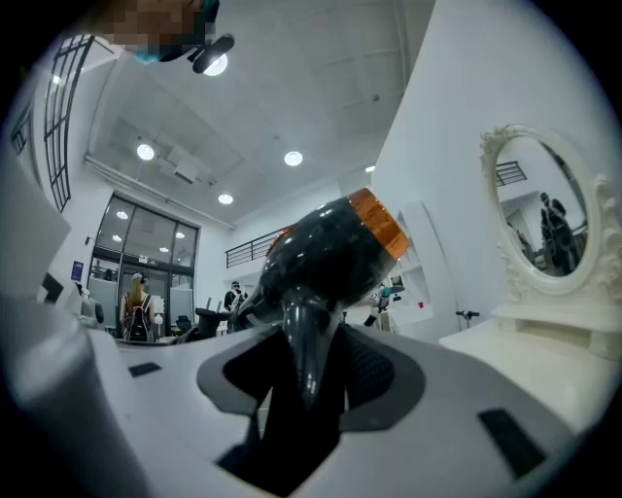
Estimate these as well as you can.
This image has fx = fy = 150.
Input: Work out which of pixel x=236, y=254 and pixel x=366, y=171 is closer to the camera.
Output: pixel x=366, y=171
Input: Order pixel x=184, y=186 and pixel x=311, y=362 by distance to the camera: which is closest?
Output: pixel x=311, y=362
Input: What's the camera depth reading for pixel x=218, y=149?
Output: 3.61 metres
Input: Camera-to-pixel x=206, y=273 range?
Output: 4.91 metres
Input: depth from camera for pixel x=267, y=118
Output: 3.17 metres
